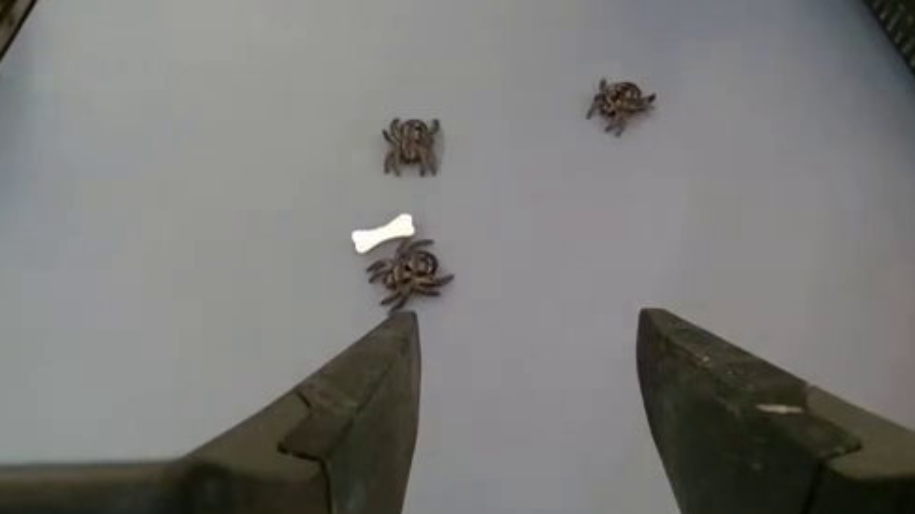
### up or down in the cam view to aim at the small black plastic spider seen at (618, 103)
up

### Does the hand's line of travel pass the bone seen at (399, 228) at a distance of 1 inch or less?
no

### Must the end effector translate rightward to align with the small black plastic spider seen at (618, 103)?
yes

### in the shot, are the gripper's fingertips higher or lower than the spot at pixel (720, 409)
higher

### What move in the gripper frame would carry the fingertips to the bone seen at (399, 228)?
left: 0.039 m, down: 0.026 m, forward: 0.138 m

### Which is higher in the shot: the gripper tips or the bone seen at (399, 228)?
the bone seen at (399, 228)

